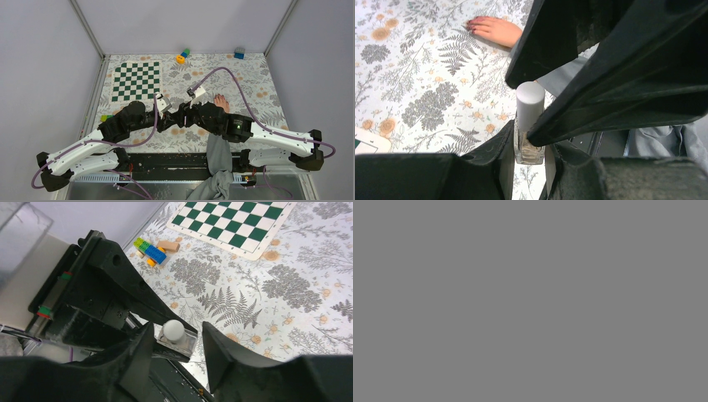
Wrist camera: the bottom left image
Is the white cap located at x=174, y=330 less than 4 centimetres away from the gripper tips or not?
yes
